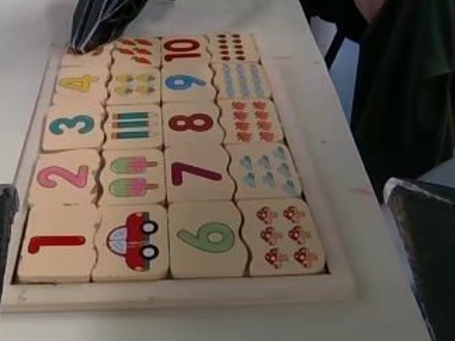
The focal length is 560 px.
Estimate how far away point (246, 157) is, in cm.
25.4
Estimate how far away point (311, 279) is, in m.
0.203
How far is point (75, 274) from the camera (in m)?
0.206
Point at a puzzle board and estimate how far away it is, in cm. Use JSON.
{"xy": [169, 184], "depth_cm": 24.2}
